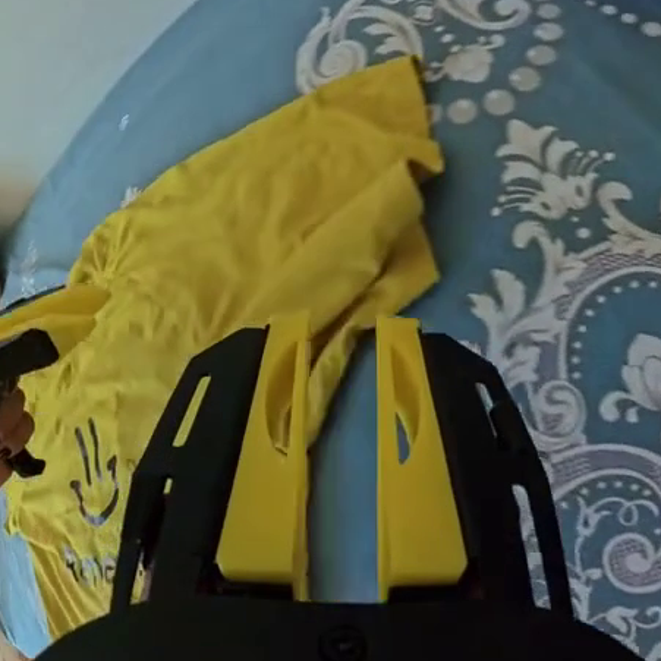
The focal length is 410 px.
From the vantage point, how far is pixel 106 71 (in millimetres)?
527

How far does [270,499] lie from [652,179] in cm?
22.2

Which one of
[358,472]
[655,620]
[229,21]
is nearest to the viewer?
[655,620]

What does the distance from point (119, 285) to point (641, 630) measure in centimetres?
50.6

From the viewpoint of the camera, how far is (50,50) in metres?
0.46

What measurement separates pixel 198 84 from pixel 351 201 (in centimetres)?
28.5

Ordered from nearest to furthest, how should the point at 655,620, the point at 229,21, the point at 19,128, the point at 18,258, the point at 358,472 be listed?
1. the point at 655,620
2. the point at 358,472
3. the point at 229,21
4. the point at 19,128
5. the point at 18,258

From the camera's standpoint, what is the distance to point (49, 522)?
18.71 inches

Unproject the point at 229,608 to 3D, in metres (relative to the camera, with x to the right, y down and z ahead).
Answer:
(-0.014, 0.038, 0.048)

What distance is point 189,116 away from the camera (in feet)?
1.27

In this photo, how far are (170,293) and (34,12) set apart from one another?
19.98 inches

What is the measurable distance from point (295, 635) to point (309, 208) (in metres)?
0.26

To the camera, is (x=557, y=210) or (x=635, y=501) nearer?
(x=635, y=501)

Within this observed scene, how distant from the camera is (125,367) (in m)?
0.39

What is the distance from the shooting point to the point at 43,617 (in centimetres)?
51.2

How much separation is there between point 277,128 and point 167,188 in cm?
14.2

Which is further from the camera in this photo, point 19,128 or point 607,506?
point 19,128

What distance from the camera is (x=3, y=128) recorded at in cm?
54.5

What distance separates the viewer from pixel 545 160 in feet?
0.63

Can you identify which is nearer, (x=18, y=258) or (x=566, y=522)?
(x=566, y=522)

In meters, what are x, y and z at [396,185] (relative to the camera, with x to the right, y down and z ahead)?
(0.038, -0.083, 0.226)

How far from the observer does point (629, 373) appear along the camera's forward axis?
0.16 metres

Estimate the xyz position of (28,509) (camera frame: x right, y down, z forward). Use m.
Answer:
(-0.482, 0.283, 0.516)
